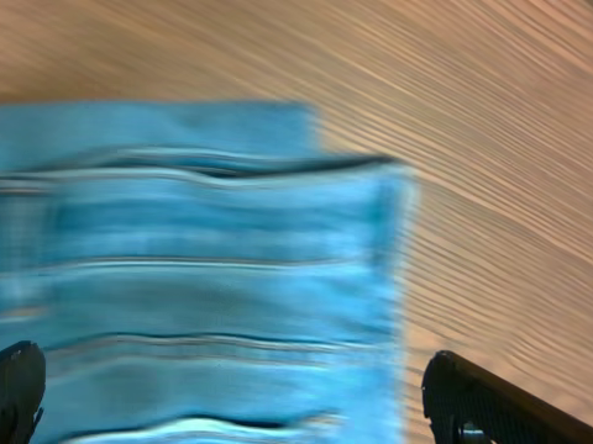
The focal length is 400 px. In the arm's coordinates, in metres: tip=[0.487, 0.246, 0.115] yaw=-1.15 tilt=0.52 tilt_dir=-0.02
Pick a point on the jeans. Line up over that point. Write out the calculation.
Jeans: at (168, 246)
Where the gripper would land: (180, 289)
Error right in the image ≈ -0.007 m
Error up in the image ≈ 0.023 m
Image right, in the arm's axes = (cos(yaw), sin(yaw)) = (cos(-1.15), sin(-1.15)) = (0.408, -0.913)
Image up, in the arm's axes = (-sin(yaw), cos(yaw)) = (0.913, 0.408)
Move = error right · image right + error up · image up = -0.007 · (0.408, -0.913) + 0.023 · (0.913, 0.408) = (0.018, 0.016) m
New position = tip + move = (0.487, 0.246) + (0.018, 0.016) = (0.505, 0.262) m
Length of the move = √(0.018² + 0.016²) = 0.024 m
Already lined up (within 0.02 m)? 0.024 ≥ 0.02, so no
